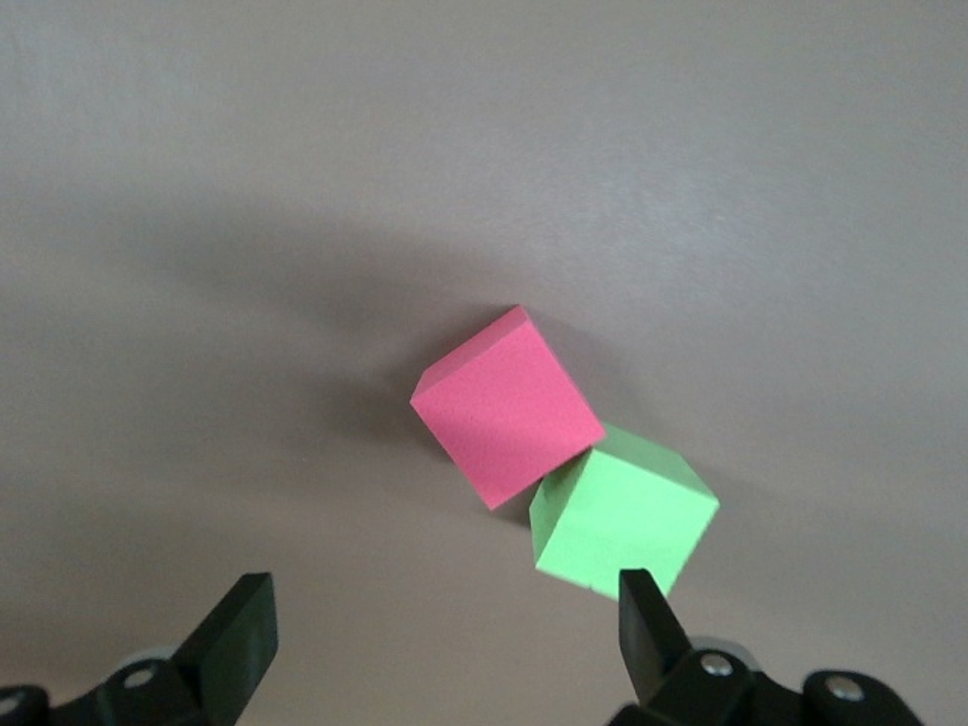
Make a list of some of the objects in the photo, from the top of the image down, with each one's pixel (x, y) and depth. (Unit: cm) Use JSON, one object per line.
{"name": "pink cube", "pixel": [501, 404], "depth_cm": 23.1}
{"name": "green cube", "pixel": [631, 501], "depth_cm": 23.8}

